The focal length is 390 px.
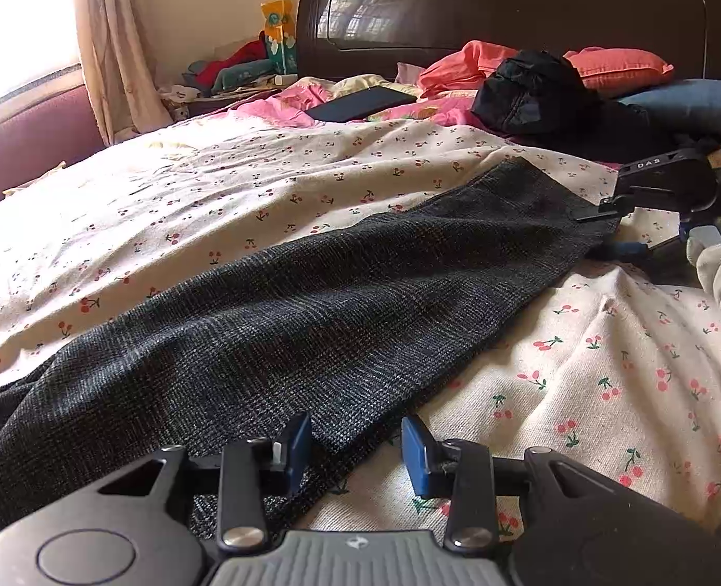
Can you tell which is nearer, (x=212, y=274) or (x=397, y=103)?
(x=212, y=274)

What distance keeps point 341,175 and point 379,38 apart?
97.9 centimetres

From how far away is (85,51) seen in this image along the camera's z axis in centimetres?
124.8

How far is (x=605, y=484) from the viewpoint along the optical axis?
0.067 meters

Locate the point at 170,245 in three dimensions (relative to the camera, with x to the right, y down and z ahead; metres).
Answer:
(-0.174, -0.046, 0.327)

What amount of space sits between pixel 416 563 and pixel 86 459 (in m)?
0.167

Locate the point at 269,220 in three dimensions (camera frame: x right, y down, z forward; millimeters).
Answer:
(-80, -65, 337)

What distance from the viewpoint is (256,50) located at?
1557mm

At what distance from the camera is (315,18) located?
1.217 meters

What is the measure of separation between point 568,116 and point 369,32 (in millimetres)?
917

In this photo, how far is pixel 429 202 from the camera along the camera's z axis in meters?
0.347

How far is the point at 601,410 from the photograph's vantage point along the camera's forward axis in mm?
153

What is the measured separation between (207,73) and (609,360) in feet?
6.666

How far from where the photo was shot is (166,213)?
15.88 inches

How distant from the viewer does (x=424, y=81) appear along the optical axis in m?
0.724

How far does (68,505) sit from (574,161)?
0.552m

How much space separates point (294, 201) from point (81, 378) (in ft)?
0.803

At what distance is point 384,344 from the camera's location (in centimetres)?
20.4

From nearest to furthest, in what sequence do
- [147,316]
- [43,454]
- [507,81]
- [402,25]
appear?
[43,454] < [147,316] < [507,81] < [402,25]

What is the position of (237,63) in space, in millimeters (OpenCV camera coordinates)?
(-584, -1128, 1587)

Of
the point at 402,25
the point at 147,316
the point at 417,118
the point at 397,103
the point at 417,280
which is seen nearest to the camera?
the point at 147,316

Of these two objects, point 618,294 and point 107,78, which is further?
point 107,78
